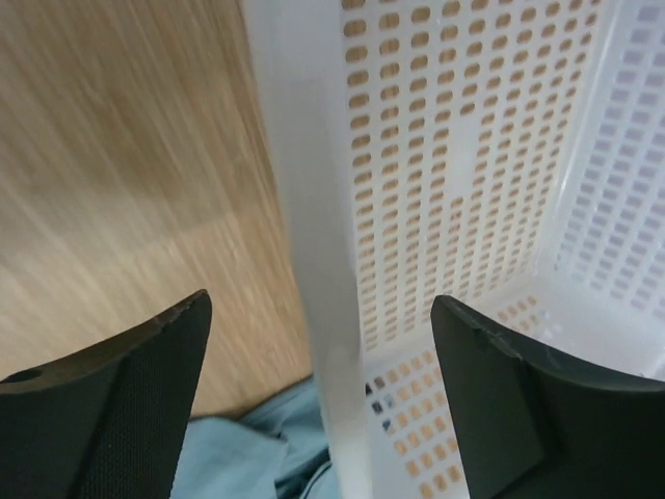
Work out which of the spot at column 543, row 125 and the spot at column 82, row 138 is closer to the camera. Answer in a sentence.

I'd say the spot at column 82, row 138.

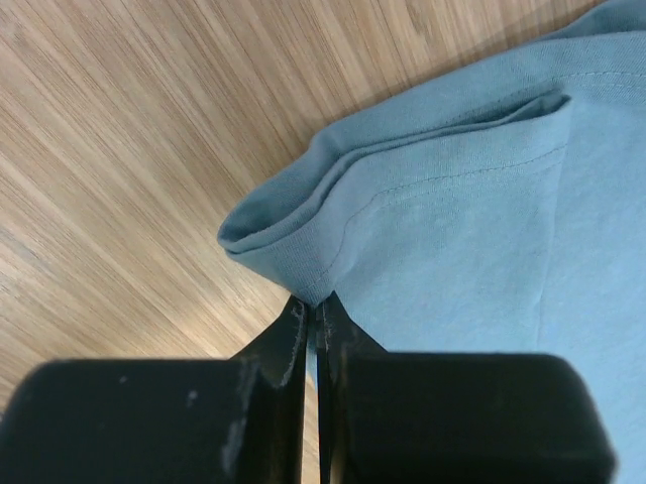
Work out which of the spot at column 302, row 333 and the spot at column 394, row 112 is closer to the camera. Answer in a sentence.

I'd say the spot at column 302, row 333.

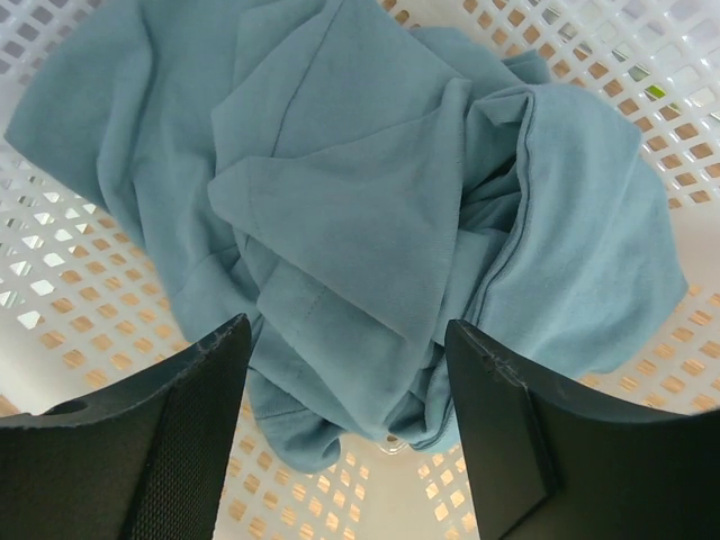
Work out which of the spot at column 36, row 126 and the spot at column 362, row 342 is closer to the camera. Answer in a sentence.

I'd say the spot at column 362, row 342.

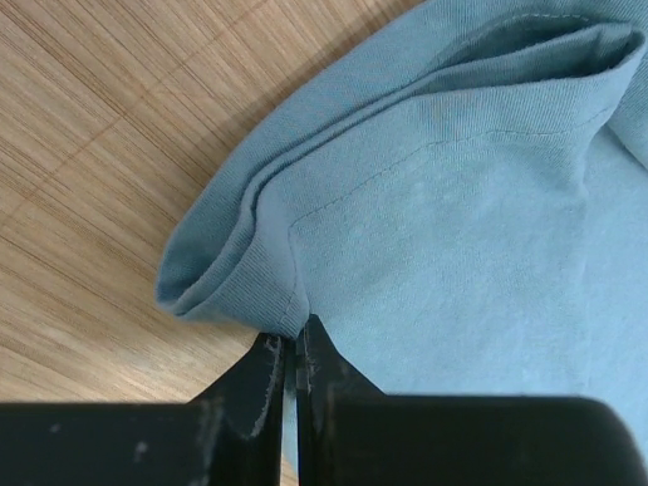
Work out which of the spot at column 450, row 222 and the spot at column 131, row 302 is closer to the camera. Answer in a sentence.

I'd say the spot at column 131, row 302.

